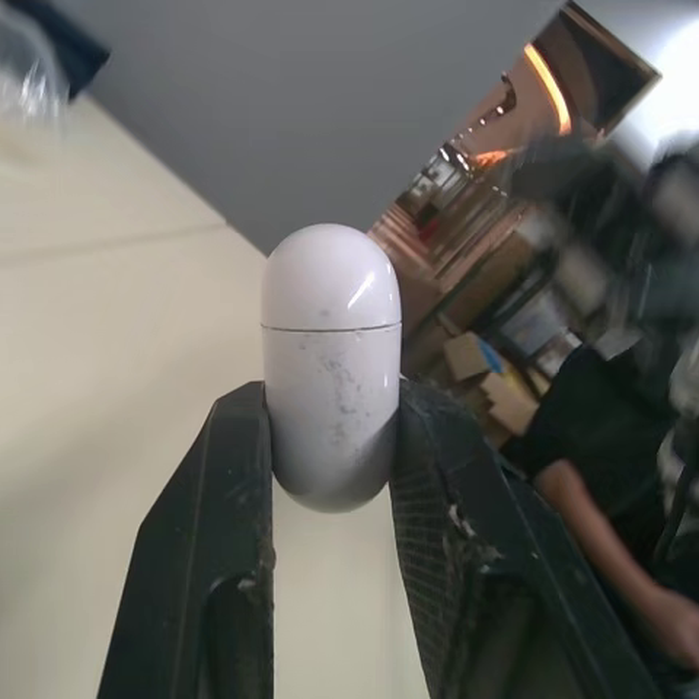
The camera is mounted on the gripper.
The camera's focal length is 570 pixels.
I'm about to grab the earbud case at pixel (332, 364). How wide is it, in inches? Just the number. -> 0.8
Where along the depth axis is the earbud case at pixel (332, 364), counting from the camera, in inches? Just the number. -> 3.1
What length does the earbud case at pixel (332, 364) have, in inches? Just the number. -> 1.6
